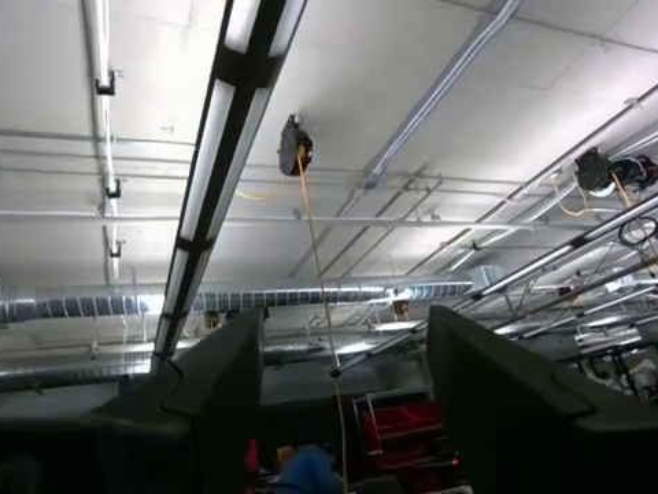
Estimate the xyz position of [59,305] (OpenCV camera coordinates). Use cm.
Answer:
(-219.2, 47.4, 344.1)

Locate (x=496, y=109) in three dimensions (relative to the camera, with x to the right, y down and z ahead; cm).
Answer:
(104.8, -86.5, 285.3)

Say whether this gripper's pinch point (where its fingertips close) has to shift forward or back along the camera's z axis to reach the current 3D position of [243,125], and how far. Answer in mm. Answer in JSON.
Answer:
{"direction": "forward", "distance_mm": 1360}

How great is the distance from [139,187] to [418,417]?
12.098 ft

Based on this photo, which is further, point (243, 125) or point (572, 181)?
point (572, 181)

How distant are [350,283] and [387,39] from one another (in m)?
2.74

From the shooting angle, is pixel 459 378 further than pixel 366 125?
No

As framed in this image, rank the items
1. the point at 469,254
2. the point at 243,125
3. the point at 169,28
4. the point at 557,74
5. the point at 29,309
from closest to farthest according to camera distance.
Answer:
1. the point at 243,125
2. the point at 169,28
3. the point at 557,74
4. the point at 29,309
5. the point at 469,254

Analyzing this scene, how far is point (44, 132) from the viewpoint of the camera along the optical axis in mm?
2302

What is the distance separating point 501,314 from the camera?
17.778ft

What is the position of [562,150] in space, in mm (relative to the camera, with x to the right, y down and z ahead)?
(1722, -715, 3386)

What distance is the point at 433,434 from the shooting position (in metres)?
4.69

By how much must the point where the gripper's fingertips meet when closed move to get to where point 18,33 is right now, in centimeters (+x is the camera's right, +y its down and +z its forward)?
(-133.2, -93.2, 169.1)

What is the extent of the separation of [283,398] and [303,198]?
268.9 cm

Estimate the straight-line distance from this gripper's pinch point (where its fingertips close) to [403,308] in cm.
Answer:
512.4

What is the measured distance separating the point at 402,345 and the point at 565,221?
2229mm

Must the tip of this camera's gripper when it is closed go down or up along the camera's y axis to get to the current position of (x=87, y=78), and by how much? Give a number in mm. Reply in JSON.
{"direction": "up", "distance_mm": 834}

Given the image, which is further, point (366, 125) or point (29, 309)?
point (29, 309)

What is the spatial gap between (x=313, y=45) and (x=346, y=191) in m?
1.34

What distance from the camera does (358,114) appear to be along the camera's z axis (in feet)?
8.75

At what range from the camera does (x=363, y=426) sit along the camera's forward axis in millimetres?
4772

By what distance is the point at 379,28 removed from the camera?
2155mm

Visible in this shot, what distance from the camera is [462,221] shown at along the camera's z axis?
159.67 inches

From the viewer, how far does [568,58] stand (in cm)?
255.8

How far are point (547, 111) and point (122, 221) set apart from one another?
2.91 meters

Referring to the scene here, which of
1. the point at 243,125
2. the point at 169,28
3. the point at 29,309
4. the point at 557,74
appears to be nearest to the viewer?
the point at 243,125

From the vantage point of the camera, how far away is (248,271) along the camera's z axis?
4.17 meters
